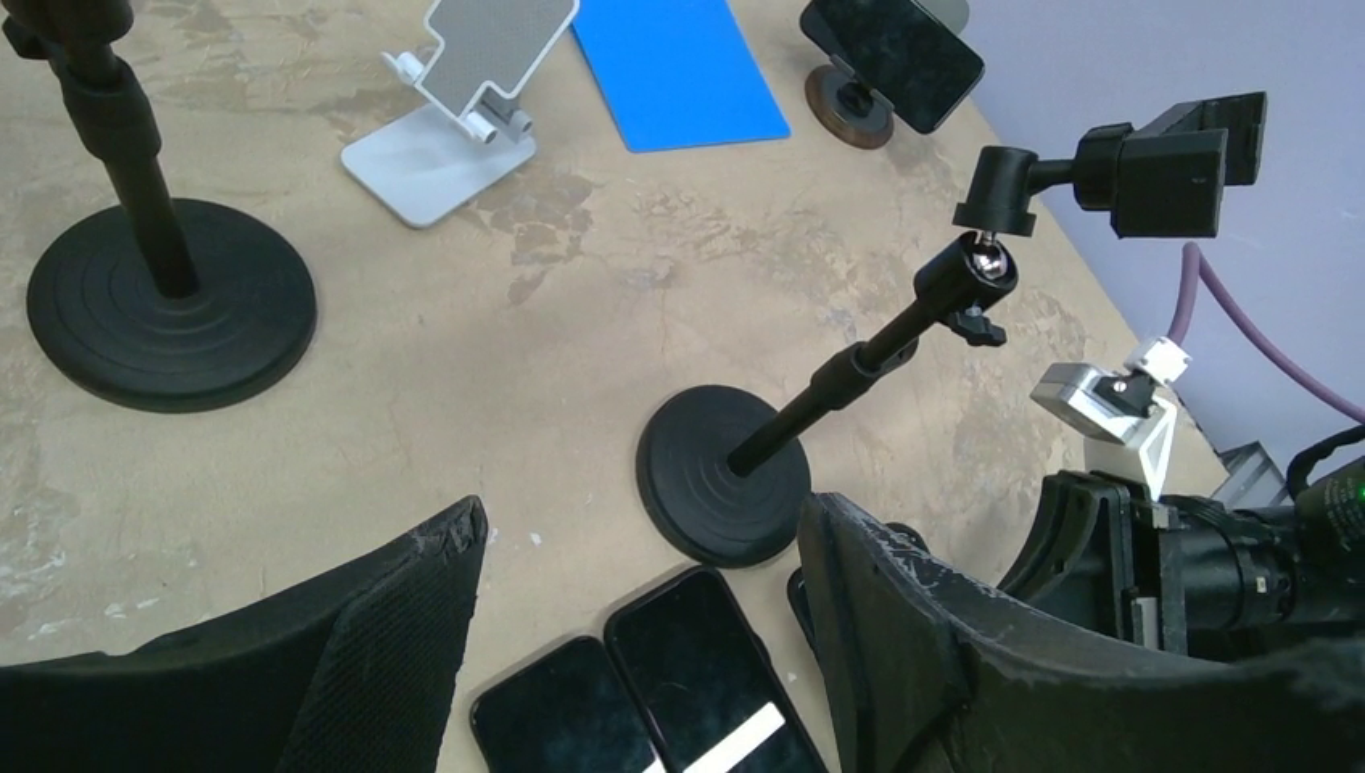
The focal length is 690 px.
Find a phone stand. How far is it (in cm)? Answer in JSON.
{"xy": [480, 39], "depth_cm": 37.0}
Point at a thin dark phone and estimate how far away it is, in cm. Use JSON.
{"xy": [902, 52], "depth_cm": 55.2}
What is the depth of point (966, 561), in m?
0.478
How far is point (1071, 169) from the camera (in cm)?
21.0
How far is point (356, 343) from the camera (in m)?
0.364
